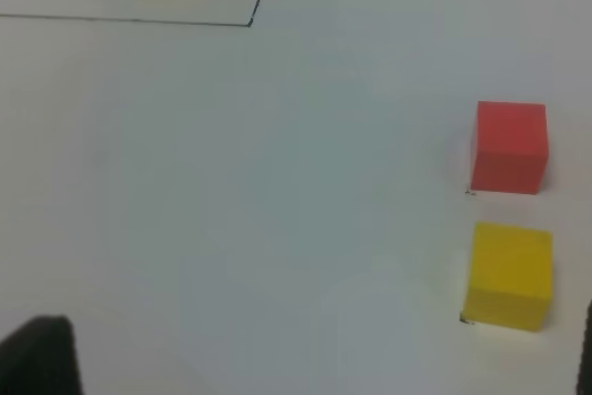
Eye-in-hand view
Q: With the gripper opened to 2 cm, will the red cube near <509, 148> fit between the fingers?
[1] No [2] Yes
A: [1] No
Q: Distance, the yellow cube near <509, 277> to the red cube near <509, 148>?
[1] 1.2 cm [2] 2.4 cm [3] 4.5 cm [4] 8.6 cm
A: [4] 8.6 cm
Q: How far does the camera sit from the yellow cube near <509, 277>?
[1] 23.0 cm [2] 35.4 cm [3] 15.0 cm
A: [2] 35.4 cm
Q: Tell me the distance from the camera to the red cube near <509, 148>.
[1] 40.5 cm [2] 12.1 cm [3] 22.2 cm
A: [1] 40.5 cm
